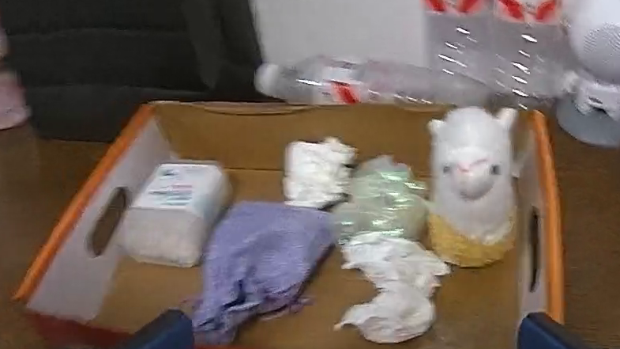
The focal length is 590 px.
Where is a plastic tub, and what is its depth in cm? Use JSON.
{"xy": [174, 211], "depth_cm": 41.3}
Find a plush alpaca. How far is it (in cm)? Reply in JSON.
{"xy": [471, 181], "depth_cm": 32.5}
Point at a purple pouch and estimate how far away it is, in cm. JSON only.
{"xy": [257, 263], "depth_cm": 37.8}
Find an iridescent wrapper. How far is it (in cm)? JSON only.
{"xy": [384, 205], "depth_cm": 38.8}
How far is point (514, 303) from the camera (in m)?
0.374
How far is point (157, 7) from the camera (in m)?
0.455
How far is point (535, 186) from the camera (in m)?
0.381
